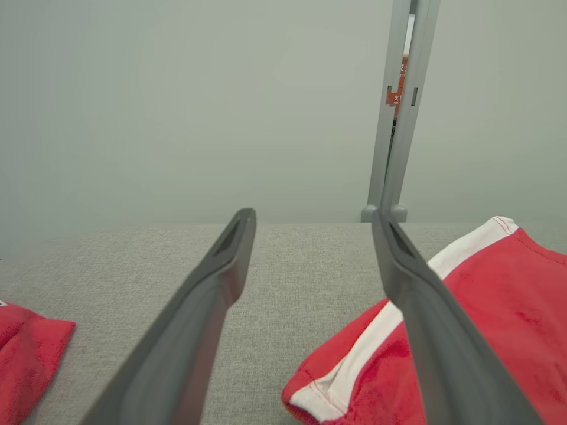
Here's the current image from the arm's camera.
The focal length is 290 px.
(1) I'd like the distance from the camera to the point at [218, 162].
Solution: Its depth is about 620 millimeters.
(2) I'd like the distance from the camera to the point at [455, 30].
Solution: Its depth is about 475 millimeters.
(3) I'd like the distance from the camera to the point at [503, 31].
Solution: Its depth is about 469 millimeters.
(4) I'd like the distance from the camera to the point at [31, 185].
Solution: Its depth is about 664 millimeters.
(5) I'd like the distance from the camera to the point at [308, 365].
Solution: Its depth is about 160 millimeters.
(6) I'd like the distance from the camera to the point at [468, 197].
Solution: Its depth is about 635 millimeters.
